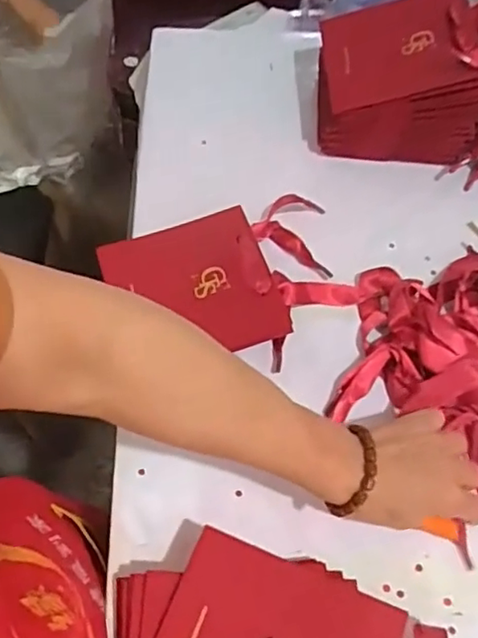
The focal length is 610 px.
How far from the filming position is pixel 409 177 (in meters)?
0.639

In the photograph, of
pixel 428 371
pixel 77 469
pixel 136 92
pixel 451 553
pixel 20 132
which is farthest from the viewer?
pixel 77 469

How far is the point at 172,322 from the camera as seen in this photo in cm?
30.8

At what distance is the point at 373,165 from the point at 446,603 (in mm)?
418

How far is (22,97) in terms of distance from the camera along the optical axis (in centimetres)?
108.9

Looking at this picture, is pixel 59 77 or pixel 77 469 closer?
pixel 59 77

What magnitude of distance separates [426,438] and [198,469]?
6.66 inches

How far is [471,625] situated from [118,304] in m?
0.336

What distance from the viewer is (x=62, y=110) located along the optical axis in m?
1.149

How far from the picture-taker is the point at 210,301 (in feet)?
1.729

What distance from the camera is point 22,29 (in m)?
1.447

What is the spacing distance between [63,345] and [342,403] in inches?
11.42

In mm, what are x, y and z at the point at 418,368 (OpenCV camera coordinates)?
(145, 41, 498)

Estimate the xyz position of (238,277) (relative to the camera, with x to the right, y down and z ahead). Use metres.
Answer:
(-0.001, -0.035, 0.533)

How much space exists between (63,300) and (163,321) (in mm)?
58

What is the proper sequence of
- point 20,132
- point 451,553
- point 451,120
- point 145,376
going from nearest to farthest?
1. point 145,376
2. point 451,553
3. point 451,120
4. point 20,132

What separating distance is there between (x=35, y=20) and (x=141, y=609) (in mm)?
1422

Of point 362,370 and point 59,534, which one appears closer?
point 59,534

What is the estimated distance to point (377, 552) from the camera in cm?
44.0

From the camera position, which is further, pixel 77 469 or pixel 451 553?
pixel 77 469

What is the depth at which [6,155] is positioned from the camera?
1.082m

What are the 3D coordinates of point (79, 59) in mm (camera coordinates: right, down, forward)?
(-280, -451, 1092)

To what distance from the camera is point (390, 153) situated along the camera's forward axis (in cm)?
63.6
